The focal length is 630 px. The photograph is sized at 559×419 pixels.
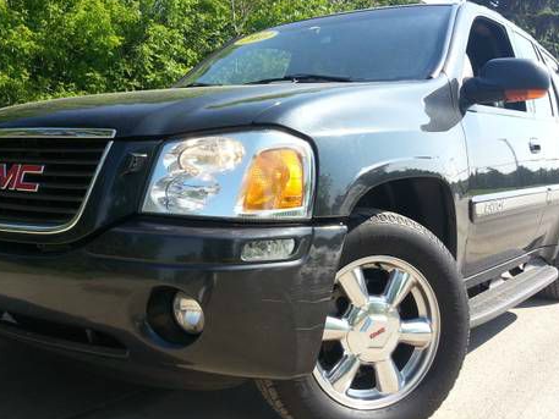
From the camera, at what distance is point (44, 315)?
6.52 ft

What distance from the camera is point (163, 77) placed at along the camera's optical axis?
512 inches

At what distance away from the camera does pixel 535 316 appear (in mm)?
4323

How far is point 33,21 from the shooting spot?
11.5m

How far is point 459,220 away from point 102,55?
34.8ft

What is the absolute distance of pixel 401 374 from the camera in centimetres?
242

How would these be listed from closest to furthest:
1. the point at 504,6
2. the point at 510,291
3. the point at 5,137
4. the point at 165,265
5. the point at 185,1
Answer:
the point at 165,265
the point at 5,137
the point at 510,291
the point at 185,1
the point at 504,6

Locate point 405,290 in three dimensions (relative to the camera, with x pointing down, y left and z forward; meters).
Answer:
(0.30, -0.47, 2.36)

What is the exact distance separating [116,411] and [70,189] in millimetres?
1037

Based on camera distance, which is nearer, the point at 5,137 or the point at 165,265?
the point at 165,265

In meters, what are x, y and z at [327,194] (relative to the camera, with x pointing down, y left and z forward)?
(-0.05, -0.15, 1.99)

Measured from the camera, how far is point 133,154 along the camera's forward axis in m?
1.94

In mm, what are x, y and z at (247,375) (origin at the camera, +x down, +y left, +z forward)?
(500, 96, 1883)

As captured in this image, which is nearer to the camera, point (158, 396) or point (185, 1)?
point (158, 396)

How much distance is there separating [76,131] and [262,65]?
150 centimetres

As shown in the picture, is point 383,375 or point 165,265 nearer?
point 165,265

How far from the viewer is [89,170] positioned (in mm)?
1991

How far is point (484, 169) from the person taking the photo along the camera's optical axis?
2915mm

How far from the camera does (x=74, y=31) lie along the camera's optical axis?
11.3 metres

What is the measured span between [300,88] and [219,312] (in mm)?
1011

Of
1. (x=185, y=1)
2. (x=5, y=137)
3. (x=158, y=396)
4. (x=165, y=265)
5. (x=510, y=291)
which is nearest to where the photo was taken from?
(x=165, y=265)

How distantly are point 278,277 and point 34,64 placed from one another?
11.3 meters

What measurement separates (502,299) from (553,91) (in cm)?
203
